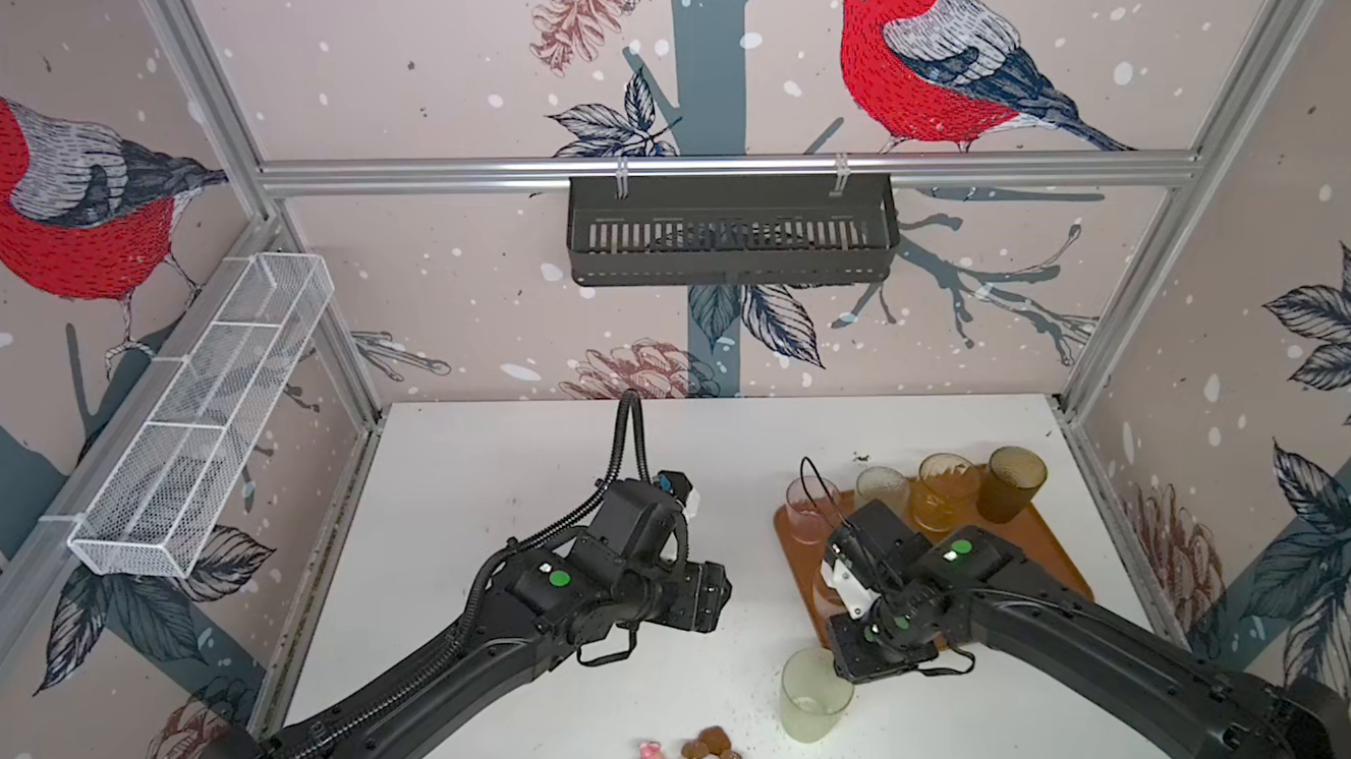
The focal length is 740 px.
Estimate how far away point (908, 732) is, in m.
0.888
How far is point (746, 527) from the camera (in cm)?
105.8
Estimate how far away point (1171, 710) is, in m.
0.458
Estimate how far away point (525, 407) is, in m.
1.254
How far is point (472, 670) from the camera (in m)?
0.493
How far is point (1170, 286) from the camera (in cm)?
103.1
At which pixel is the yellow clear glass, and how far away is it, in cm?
(941, 476), 105.9 cm
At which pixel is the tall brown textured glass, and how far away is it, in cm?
(1015, 474), 106.0 cm
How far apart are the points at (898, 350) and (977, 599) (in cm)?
72.0
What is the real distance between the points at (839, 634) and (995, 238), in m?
0.646
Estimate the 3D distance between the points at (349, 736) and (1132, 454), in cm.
112.0
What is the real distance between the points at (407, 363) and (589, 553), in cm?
74.1
